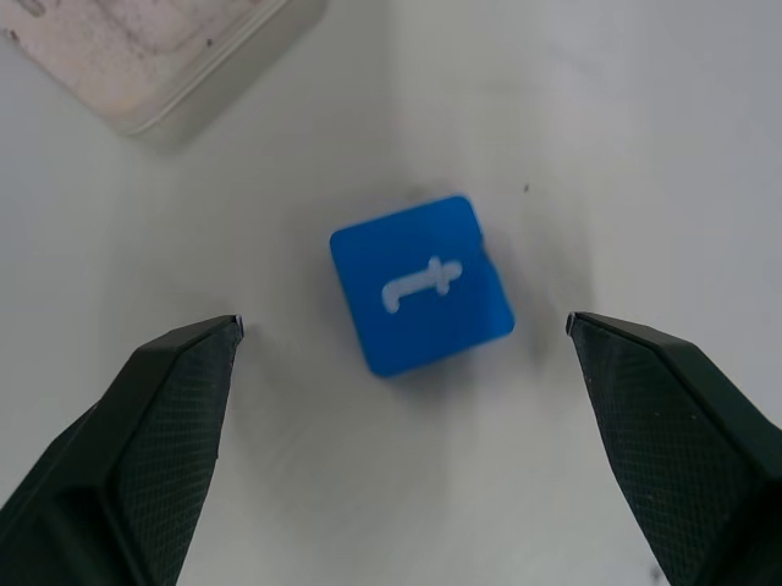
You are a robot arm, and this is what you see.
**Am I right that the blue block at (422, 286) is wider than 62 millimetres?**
No.

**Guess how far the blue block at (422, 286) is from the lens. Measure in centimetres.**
Estimated at 9.8 centimetres.

